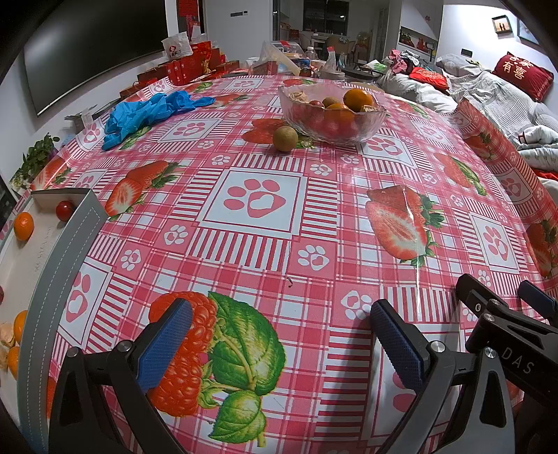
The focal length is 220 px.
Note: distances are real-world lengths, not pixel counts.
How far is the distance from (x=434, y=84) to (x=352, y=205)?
7.373ft

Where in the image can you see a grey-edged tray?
[58,276]

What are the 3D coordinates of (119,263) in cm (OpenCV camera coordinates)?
(-12.1, 1.8, 12.7)

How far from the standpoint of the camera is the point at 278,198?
165 mm

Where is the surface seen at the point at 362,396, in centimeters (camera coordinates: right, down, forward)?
(4.2, 8.1, 8.3)

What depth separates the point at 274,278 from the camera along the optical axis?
0.12 metres

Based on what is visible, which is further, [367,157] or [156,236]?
[367,157]

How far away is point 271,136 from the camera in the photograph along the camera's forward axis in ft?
0.74

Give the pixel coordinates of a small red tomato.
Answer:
[65, 210]

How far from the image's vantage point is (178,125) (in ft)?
0.85

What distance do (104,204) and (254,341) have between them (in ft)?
0.66

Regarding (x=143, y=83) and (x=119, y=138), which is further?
(x=143, y=83)

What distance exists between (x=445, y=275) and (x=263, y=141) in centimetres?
21.8

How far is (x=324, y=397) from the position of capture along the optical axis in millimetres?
85

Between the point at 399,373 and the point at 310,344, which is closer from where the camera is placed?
the point at 399,373

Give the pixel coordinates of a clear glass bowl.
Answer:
[333,121]

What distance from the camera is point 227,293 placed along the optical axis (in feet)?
0.39

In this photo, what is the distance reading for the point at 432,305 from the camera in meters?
0.11

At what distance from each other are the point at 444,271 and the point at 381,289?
2.38 inches

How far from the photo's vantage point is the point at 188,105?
11.69 inches
